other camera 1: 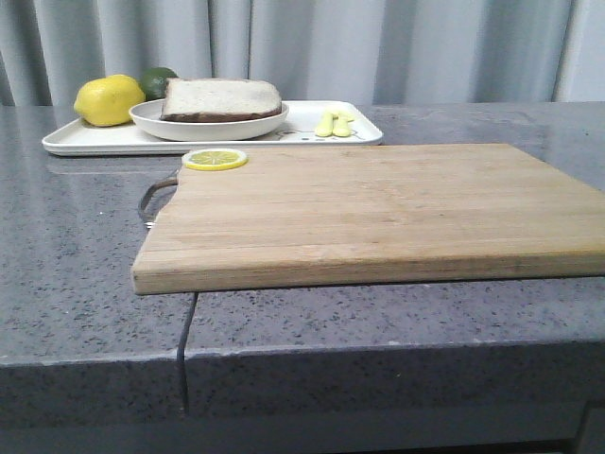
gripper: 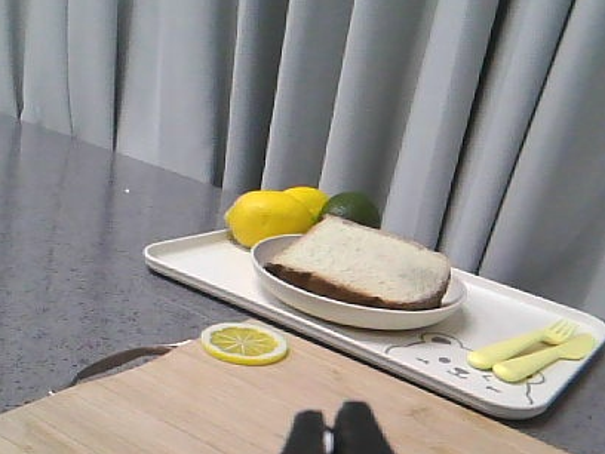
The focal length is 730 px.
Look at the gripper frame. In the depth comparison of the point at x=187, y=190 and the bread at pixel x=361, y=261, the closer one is the bread at pixel x=361, y=261.
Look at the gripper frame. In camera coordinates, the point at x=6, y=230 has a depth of 69 centimetres.
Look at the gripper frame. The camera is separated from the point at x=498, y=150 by 78 centimetres.
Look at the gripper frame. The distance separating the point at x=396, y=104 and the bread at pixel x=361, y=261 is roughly 33 centimetres.
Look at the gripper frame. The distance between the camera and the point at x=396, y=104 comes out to 88 centimetres.
